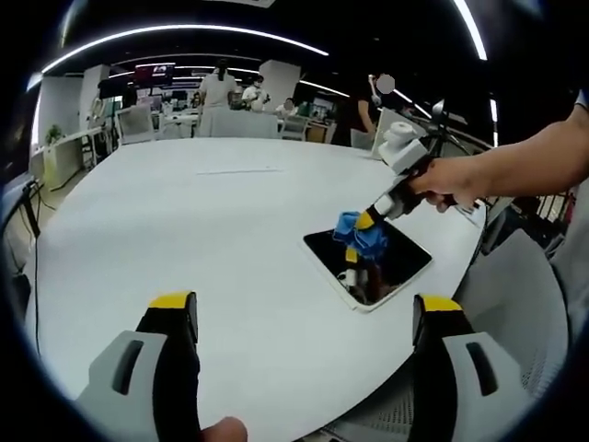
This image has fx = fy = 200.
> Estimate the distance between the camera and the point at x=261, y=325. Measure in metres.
0.186 m
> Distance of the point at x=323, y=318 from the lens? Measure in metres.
0.208 m
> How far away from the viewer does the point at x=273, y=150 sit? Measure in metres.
0.940 m
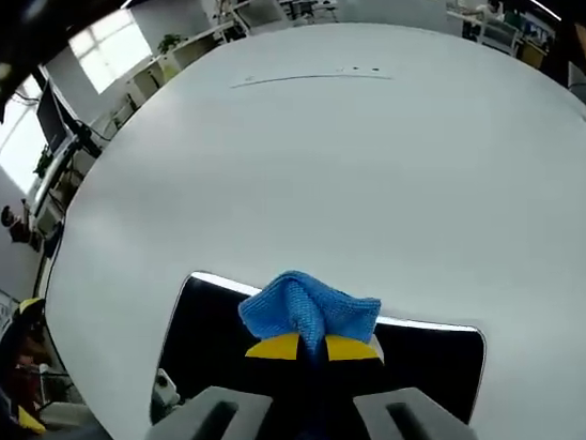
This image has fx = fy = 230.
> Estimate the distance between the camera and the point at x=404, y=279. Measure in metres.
0.134 m
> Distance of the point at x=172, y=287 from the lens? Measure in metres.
0.175 m
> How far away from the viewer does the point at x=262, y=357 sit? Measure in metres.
0.081 m
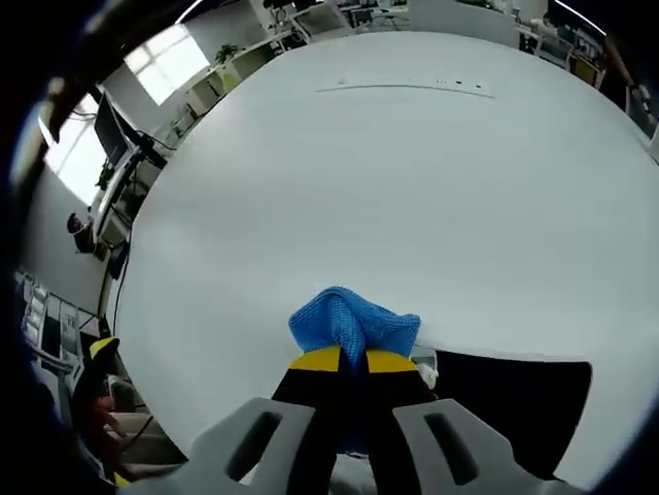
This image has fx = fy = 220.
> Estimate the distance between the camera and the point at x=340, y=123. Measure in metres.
0.242 m
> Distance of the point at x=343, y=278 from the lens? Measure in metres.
0.158 m
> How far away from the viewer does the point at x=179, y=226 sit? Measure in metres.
0.259 m
